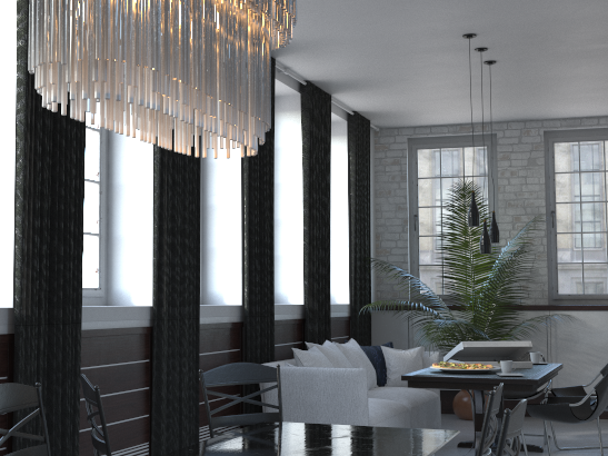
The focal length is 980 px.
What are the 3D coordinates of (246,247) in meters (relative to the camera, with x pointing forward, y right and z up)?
(7.72, -0.46, -0.15)

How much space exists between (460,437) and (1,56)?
19.2 feet

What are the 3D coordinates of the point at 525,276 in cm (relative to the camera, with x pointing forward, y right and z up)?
(1149, 249, -55)

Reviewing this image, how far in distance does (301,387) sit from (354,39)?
2.77 meters

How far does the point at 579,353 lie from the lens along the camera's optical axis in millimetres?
10772

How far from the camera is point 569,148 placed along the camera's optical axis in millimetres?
11611

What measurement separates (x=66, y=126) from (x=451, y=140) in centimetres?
730

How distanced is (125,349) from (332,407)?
1.79m

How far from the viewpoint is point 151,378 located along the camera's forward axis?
628 cm

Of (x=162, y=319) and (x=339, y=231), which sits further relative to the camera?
(x=339, y=231)

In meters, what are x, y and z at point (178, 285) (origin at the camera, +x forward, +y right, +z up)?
(6.54, -0.84, -0.38)

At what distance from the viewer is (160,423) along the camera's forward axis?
20.5ft

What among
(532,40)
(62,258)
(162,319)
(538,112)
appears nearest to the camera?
(62,258)

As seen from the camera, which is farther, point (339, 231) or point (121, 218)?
point (339, 231)

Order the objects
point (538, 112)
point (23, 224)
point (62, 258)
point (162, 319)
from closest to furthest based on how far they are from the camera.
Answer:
point (23, 224), point (62, 258), point (162, 319), point (538, 112)

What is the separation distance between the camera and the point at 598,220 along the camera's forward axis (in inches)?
452

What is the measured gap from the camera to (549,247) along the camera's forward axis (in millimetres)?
11559

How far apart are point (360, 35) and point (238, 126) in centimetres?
520

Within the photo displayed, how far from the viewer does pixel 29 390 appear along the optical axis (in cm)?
354

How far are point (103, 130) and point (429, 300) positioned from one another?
517cm

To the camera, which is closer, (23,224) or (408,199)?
(23,224)

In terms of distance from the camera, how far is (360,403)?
278 inches

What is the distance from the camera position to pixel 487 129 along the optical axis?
1169cm
